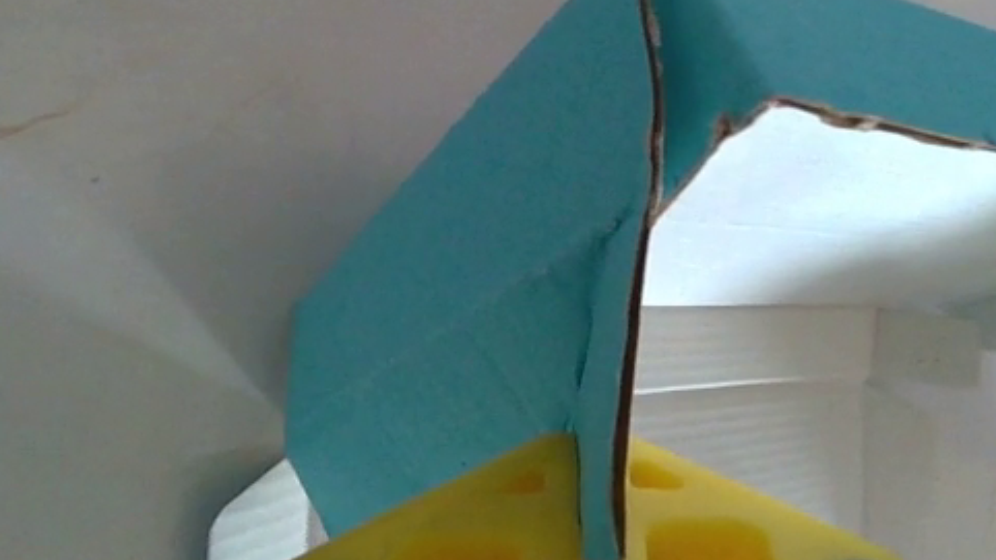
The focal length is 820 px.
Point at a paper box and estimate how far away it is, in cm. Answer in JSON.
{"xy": [842, 79], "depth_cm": 8.3}
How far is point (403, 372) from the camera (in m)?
0.114
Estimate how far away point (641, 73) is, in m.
0.078
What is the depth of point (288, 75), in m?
0.176
